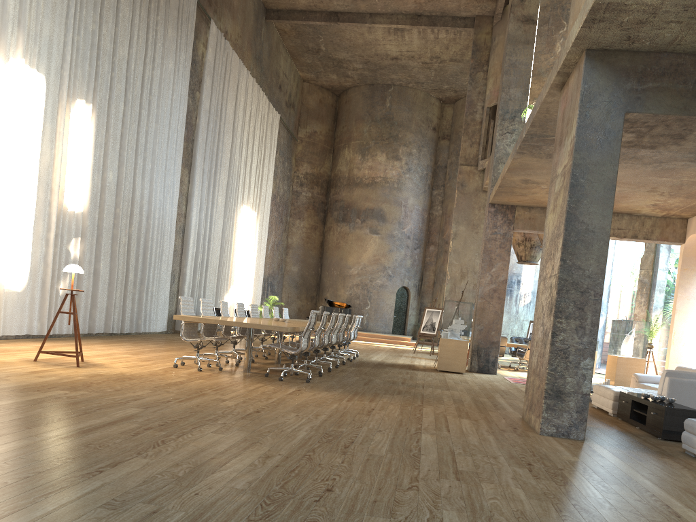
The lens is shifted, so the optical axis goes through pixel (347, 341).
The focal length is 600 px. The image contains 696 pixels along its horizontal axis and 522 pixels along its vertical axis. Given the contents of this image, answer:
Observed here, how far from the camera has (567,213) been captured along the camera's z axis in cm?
595

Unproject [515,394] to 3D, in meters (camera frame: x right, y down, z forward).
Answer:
(2.74, 0.86, 9.76)

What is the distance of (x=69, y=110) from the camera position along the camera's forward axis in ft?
34.9

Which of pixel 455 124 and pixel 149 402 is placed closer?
pixel 149 402

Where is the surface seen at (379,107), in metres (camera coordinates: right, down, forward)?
(1.43, -10.64, 27.07)

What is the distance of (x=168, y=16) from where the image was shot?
13.8 metres

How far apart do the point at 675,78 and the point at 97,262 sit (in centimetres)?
1044

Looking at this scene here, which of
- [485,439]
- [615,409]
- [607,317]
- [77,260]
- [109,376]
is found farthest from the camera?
[607,317]

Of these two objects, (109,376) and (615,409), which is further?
(615,409)

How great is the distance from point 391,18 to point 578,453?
19719 mm

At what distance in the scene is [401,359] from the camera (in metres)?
15.4

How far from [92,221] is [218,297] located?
7467mm

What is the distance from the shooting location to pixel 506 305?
26690 millimetres

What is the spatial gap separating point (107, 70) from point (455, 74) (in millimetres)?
17356

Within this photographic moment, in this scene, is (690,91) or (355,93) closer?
(690,91)

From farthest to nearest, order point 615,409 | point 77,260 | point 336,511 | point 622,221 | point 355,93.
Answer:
point 355,93
point 622,221
point 77,260
point 615,409
point 336,511

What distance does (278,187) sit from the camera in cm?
2548

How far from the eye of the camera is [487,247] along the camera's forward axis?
44.5 ft

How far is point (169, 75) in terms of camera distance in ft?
46.9

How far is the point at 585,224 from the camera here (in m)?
5.93

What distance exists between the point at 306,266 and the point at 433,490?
25.5m

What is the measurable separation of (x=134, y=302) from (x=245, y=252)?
27.0 feet

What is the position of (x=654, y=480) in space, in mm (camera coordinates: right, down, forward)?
(2329, 1050, 4533)
